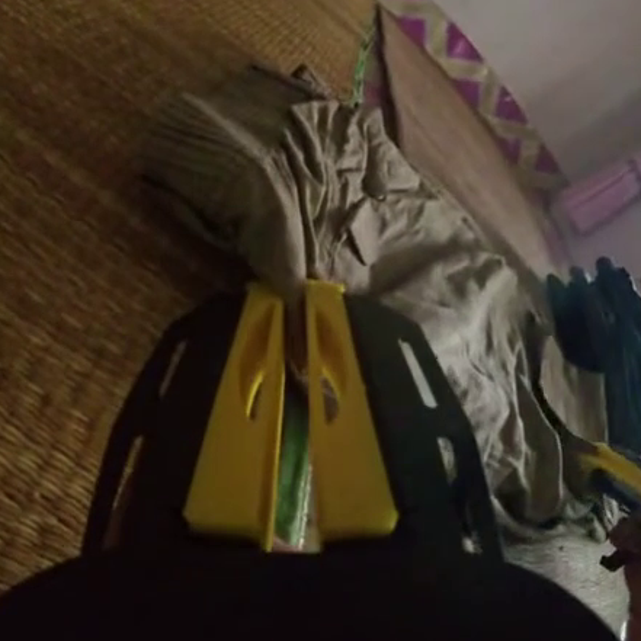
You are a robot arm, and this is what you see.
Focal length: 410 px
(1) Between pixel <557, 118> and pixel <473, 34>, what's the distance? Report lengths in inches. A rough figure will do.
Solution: 30 inches
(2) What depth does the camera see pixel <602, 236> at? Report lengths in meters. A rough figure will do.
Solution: 2.10 meters
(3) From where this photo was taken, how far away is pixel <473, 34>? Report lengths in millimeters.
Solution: 1723 millimeters
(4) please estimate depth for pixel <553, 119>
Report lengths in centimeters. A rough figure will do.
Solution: 206 centimeters
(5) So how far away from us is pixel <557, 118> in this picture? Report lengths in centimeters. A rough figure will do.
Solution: 205 centimeters
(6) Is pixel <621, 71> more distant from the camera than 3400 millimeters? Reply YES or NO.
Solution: NO
